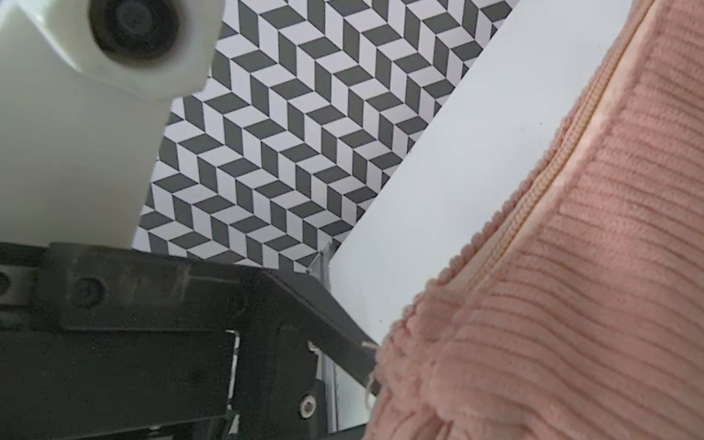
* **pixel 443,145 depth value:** 19 inches
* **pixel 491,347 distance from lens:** 4 inches
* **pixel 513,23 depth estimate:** 19 inches
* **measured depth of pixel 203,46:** 6 inches
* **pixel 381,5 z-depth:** 21 inches
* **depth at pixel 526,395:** 4 inches
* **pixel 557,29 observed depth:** 16 inches
